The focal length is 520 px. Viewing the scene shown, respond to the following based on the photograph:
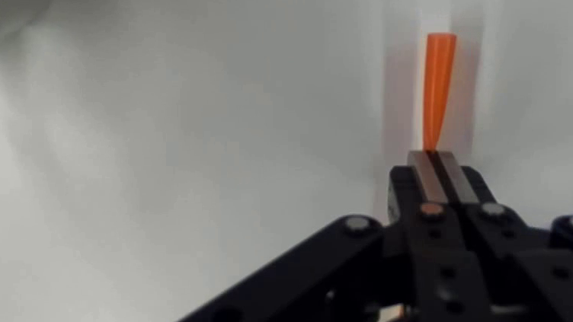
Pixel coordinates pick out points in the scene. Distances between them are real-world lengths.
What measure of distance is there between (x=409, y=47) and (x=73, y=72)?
0.110 meters

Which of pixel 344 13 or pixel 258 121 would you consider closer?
pixel 344 13

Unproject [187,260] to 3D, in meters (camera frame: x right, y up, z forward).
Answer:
(-0.037, -0.038, 0.207)

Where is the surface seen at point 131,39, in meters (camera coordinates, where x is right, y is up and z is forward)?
(-0.049, 0.039, 0.169)

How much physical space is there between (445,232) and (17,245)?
0.172 metres

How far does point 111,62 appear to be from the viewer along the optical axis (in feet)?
0.569

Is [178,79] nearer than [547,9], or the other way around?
[547,9]

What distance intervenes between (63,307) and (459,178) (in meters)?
0.171

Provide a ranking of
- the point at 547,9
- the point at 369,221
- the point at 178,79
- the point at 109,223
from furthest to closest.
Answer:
the point at 109,223 → the point at 178,79 → the point at 547,9 → the point at 369,221

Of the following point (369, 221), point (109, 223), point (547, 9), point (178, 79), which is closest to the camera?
point (369, 221)

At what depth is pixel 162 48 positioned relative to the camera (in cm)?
16.9

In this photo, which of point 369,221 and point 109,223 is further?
point 109,223

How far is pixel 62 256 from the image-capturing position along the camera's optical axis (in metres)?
0.214

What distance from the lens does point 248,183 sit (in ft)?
0.616

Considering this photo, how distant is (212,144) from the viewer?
0.599 ft

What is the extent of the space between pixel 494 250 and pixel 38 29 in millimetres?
152

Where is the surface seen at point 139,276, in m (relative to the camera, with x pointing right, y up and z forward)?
(-0.057, -0.045, 0.214)

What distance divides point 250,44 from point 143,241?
0.090 meters

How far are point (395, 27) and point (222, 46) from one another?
0.055m

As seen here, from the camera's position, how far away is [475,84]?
0.526ft

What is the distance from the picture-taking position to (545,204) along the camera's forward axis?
17.6cm

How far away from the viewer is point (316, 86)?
16.8 centimetres

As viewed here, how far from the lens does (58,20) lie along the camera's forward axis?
0.170 m
